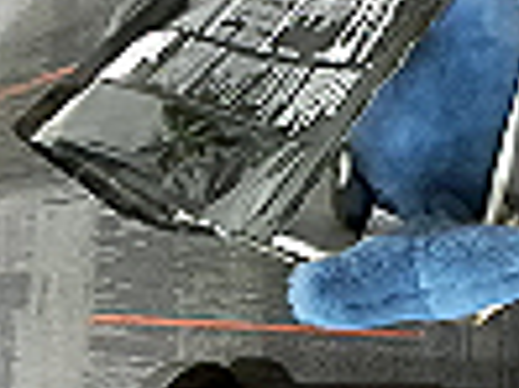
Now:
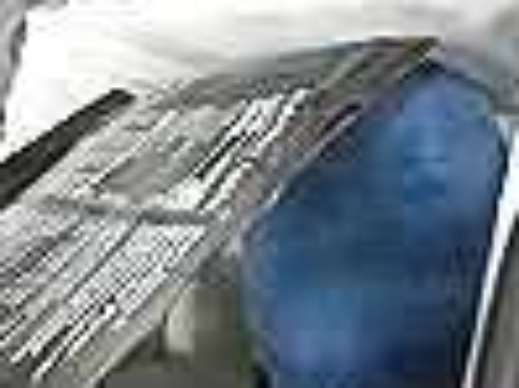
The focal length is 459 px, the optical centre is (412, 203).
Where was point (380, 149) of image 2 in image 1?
[460, 18]
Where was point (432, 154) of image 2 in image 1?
[491, 23]
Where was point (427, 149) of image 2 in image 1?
[488, 19]
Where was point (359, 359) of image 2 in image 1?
[440, 142]
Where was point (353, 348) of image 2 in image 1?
[437, 136]
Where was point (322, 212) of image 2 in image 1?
[421, 56]
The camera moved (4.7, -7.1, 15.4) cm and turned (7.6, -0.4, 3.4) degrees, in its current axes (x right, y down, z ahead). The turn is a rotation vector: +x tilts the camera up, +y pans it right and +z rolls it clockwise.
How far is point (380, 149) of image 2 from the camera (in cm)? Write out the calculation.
Same point in image 1: (460, 18)
Lens distortion: small
With the camera's turn undone = (460, 18) rotated by (-7.6, 0.4, -3.4) degrees = (452, 83)
Parallax in x = 452 − 380 = 72 px
Pixels from centre = 452 − 412 = 40 px
Depth = (focal length × move right − pixels from centre × move ahead) ÷ parallax = (459 × 4.7 − 40 × 15.4) ÷ 72 = (2157.3 − 616) ÷ 72 = 1541.3 ÷ 72 = 21.4 cm
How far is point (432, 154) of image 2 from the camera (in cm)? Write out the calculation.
Same point in image 1: (491, 23)
Lens distortion: small
With the camera's turn undone = (491, 23) rotated by (-7.6, 0.4, -3.4) degrees = (482, 86)
Parallax in y = 86 − 154 = -68 px
Pixels from centre = 86 − 203 = -117 px
Depth = (focal length × move down − pixels from centre × move ahead) ÷ parallax = (459 × (-7.1) − (-117) × 15.4) ÷ (-68) = (-3258.9 − (-1801.8)) ÷ (-68) = -1457.1 ÷ (-68) = 21.4 cm
